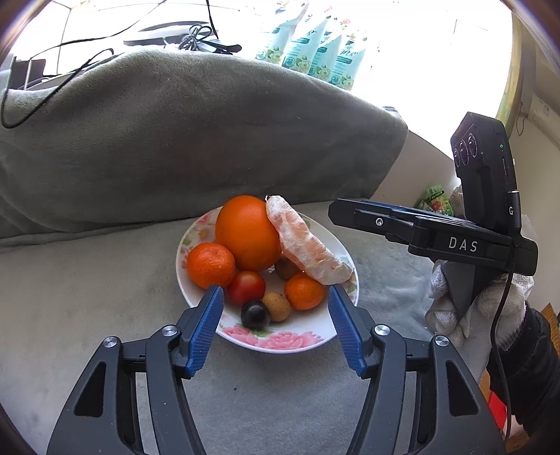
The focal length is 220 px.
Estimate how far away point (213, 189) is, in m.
0.254
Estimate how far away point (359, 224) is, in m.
0.134
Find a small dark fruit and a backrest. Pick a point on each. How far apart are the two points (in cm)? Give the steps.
Small dark fruit: at (255, 314), depth ≈ 15.6 cm
Backrest: at (174, 139), depth ≈ 17.5 cm
Gap across the image ≈ 17.0 cm
Depth gap = 17.5 - 15.6 = 1.9 cm
Distance = sqrt(gap across the image^2 + depth gap^2) = sqrt(17.0^2 + 1.9^2) = 17.1 cm
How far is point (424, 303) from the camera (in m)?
0.239
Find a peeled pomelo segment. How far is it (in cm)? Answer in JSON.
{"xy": [304, 241], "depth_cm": 17.3}
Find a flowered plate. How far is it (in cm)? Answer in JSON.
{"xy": [280, 341], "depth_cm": 14.8}
